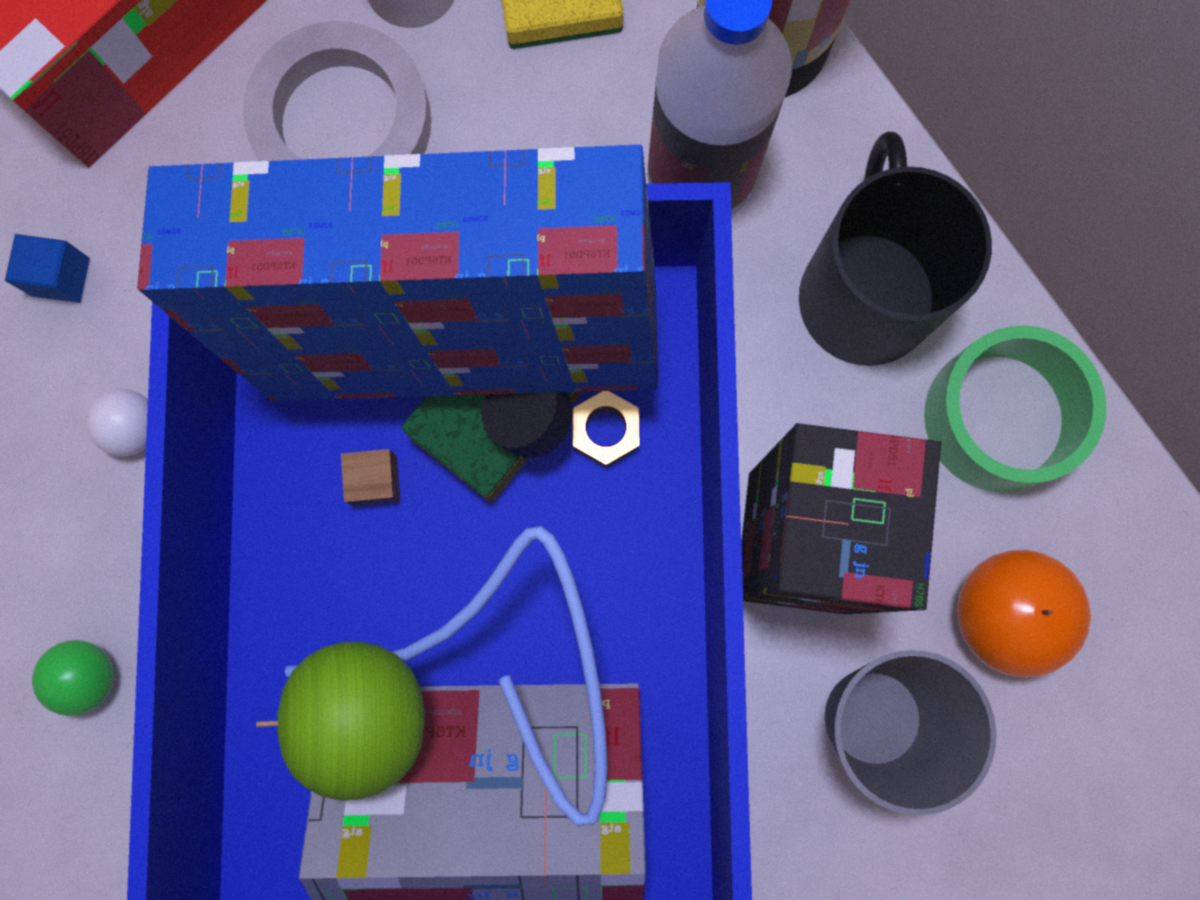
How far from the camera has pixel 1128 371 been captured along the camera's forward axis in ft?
3.934

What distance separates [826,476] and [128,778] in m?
0.447

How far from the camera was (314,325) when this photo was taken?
555 millimetres

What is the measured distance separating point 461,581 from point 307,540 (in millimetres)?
96

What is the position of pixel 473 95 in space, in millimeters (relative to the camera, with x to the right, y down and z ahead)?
(-80, -225, 766)

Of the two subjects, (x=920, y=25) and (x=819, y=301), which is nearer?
(x=819, y=301)

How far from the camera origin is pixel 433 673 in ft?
2.333

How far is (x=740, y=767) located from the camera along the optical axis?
589 millimetres

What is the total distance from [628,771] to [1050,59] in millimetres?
716

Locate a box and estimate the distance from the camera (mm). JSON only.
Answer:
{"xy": [492, 807], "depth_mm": 632}

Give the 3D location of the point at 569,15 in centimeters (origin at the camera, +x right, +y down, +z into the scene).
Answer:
(-1.9, -26.9, 74.8)

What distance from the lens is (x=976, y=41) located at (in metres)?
1.092

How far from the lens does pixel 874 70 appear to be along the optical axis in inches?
30.25

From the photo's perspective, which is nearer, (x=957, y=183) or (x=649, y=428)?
(x=957, y=183)

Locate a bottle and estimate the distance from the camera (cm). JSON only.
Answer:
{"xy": [718, 96], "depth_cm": 59.3}

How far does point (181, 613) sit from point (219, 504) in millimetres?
85

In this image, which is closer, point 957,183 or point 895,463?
point 895,463

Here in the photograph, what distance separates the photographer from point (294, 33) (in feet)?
2.451

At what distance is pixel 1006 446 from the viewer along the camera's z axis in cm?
73.3
